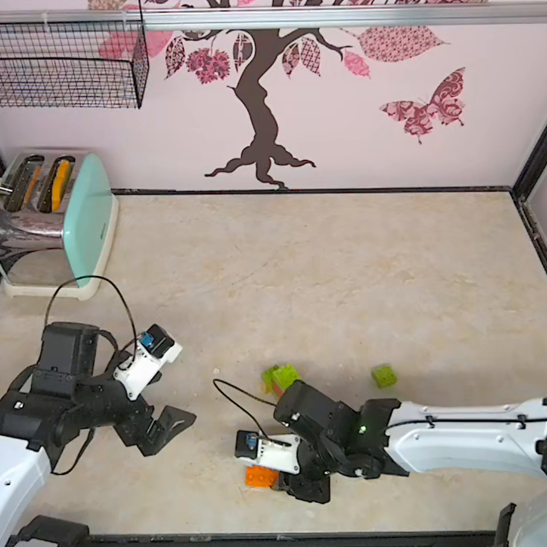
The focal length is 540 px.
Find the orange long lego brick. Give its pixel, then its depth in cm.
(257, 476), 83.2 cm
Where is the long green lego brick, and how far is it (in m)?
(278, 379), 0.820 m
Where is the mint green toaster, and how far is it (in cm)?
(52, 218), 95.1 cm
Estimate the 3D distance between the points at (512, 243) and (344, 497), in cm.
66.1
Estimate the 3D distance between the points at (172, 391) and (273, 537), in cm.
27.9
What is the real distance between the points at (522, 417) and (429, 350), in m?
0.522
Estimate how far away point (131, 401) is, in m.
0.689
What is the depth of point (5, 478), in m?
0.499
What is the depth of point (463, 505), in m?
0.820
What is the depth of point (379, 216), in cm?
119.5
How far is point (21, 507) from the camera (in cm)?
50.9
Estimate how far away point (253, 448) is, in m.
0.731
